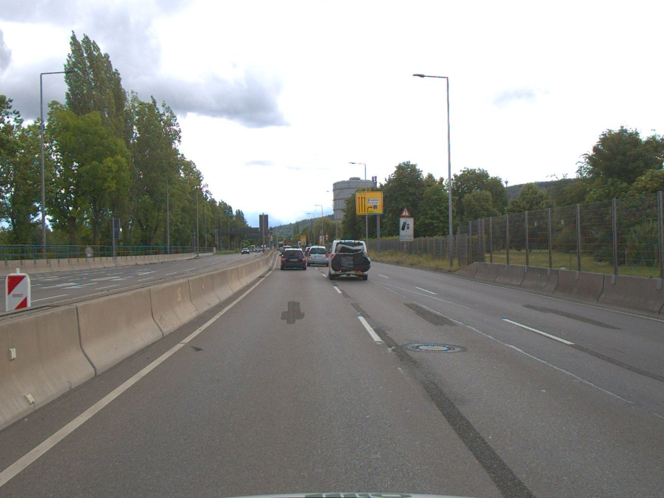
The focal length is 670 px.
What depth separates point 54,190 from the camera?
50.3 m

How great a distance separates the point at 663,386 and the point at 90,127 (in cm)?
5497

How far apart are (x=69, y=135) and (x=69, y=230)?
26.6ft

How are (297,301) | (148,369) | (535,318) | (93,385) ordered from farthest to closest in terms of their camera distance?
(297,301)
(535,318)
(148,369)
(93,385)

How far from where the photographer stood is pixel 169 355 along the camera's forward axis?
31.3 ft

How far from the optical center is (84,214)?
56928 millimetres

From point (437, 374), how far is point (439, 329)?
15.9 feet

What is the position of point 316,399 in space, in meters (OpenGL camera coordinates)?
(-0.17, -1.49, -6.99)

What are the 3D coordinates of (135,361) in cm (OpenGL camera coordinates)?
(-264, -144, -899)

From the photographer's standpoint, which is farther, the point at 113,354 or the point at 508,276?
the point at 508,276

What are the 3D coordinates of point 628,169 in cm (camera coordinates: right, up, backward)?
(1558, 398, -3542)

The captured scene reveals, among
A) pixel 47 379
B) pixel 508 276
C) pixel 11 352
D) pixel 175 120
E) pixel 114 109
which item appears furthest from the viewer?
pixel 175 120

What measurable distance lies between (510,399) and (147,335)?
5.81m

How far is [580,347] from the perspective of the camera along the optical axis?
428 inches

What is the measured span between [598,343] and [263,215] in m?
44.3

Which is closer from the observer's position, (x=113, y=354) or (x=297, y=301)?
(x=113, y=354)

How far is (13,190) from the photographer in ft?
154

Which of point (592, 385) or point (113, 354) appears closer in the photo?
point (592, 385)

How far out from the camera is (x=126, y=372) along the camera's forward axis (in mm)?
8161

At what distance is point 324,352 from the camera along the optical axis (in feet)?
32.9

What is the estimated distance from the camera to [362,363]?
906cm

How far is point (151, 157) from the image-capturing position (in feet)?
243

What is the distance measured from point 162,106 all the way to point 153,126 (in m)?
2.52
